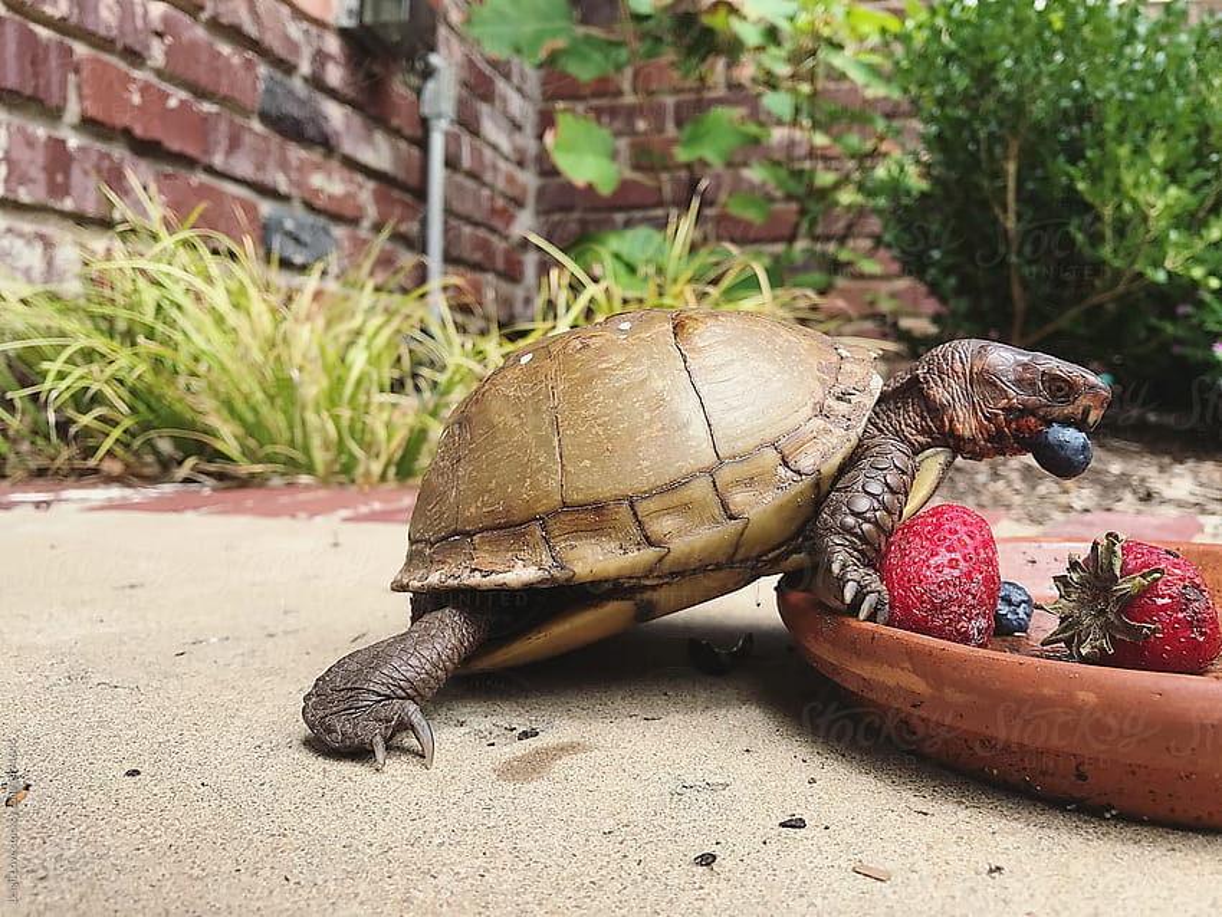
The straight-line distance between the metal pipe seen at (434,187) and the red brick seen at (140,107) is 0.4 metres.
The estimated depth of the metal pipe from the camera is 1.6 metres.
